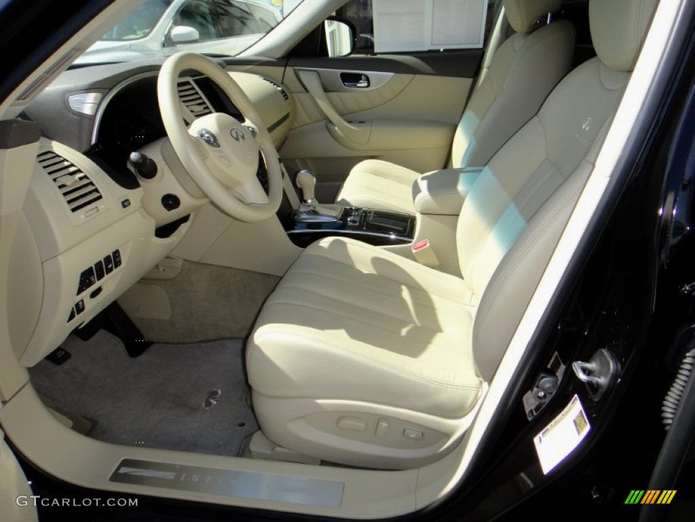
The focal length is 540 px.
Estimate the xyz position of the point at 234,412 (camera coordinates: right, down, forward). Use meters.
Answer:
(-0.32, 0.43, 1.54)

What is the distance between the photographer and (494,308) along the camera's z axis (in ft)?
3.16

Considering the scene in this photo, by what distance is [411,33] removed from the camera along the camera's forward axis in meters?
2.27

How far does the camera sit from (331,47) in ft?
8.80

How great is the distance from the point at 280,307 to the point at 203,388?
59 centimetres

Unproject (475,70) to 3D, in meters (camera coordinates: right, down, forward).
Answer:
(0.61, -0.90, 2.56)

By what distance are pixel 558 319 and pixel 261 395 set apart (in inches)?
24.2

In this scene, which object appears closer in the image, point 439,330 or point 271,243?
point 439,330

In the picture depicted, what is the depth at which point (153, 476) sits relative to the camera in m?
1.10

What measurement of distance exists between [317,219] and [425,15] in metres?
1.04

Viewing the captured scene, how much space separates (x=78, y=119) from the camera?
1310mm

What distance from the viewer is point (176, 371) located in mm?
1732

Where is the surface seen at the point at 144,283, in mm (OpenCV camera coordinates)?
(-651, 73, 1735)

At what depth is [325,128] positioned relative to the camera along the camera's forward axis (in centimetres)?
267

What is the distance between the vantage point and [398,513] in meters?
1.02

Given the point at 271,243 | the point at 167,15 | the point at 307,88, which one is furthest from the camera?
the point at 307,88

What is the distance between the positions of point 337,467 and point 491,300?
0.49m

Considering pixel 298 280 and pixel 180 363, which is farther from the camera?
pixel 180 363

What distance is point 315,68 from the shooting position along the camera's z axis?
2.60 metres

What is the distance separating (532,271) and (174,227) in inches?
38.7

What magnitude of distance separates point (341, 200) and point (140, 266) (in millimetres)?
822

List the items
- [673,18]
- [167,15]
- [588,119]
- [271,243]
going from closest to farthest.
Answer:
[673,18] → [588,119] → [271,243] → [167,15]

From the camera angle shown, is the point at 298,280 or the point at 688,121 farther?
the point at 298,280
